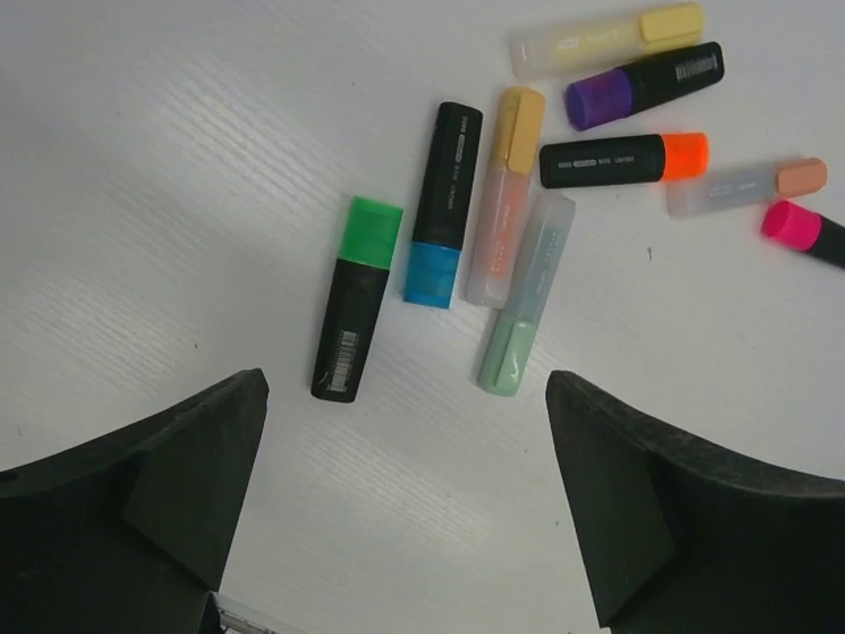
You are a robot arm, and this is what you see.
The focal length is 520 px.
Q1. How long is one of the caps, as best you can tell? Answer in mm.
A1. 37 millimetres.

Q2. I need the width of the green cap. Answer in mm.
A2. 25 millimetres.

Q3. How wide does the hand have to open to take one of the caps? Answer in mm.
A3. 26 millimetres.

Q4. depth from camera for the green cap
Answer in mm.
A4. 253 millimetres.

